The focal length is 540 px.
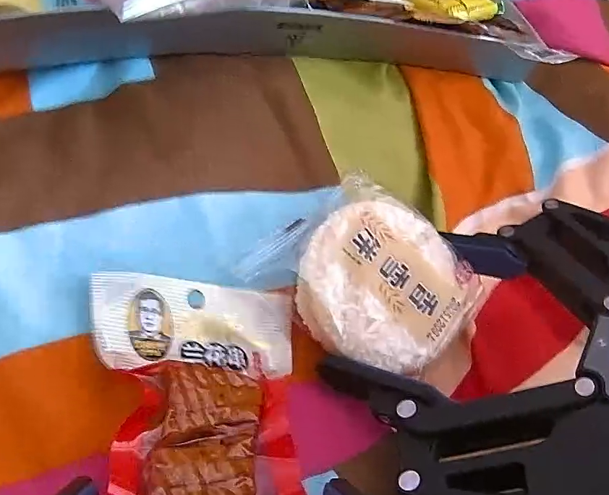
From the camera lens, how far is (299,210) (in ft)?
0.78

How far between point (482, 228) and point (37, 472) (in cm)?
25.1

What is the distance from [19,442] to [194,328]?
0.07 m

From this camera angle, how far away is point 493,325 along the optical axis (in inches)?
10.05

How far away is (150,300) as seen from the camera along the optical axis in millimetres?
183

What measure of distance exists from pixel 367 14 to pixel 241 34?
0.06 meters

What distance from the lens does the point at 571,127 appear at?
34.3cm

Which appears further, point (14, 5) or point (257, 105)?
point (257, 105)

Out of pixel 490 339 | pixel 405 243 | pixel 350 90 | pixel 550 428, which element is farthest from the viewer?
pixel 350 90

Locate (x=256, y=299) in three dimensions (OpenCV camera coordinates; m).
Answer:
(-0.018, 0.019, 0.203)

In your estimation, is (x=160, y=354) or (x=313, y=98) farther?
(x=313, y=98)

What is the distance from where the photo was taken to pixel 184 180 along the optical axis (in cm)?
21.5

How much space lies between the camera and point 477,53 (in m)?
0.30

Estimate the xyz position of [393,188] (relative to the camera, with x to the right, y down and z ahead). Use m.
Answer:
(0.045, -0.030, 0.271)

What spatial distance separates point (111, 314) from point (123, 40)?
134 millimetres

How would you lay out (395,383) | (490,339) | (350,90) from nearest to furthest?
(395,383), (490,339), (350,90)

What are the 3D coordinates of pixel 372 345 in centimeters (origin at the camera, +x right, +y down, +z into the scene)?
(2.6, 3.7, 20.4)

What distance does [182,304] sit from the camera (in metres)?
0.19

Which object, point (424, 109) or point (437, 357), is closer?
point (437, 357)

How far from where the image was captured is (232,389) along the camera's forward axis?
164mm

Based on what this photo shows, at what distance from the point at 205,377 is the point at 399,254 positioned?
0.09 meters

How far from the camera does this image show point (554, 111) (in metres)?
0.35

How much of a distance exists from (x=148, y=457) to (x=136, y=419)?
17mm
